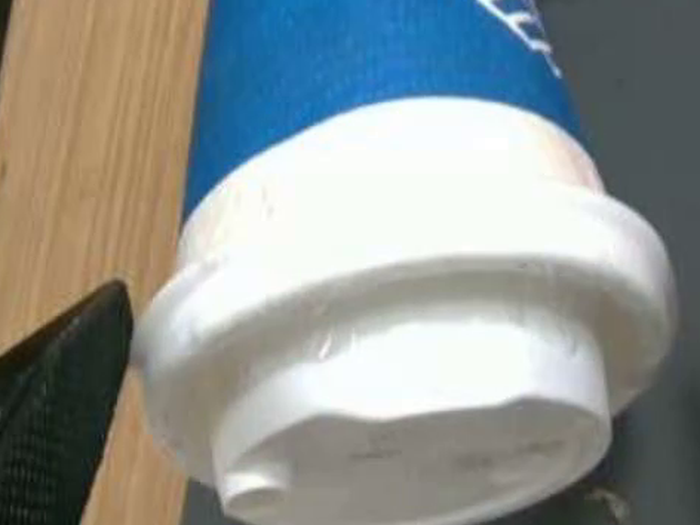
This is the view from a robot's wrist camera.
Operator: Pixel x=217, y=138 and pixel x=165, y=496: which of them is farther from the lens? Answer in JSON.
Robot: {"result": "pixel x=165, y=496"}
Operator: Which of pixel x=318, y=439 and pixel x=183, y=3 is at the front, depth-wise? Answer in JSON.
Robot: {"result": "pixel x=318, y=439"}
Operator: How far does pixel x=396, y=358 lie from the point of view of this shot? Use meters. Answer in JSON.
Robot: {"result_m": 0.100}
Operator: What's the distance between pixel x=165, y=496 and pixel x=183, y=3? Use meters. Answer in JSON.
Robot: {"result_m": 0.129}
Operator: Quick one: depth of pixel x=628, y=266? Use meters. Answer in JSON.
Robot: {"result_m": 0.098}
Operator: How far apart are pixel x=396, y=358 and pixel x=386, y=343 in real space, point to point? Use meters. Answer in JSON.
Robot: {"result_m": 0.002}
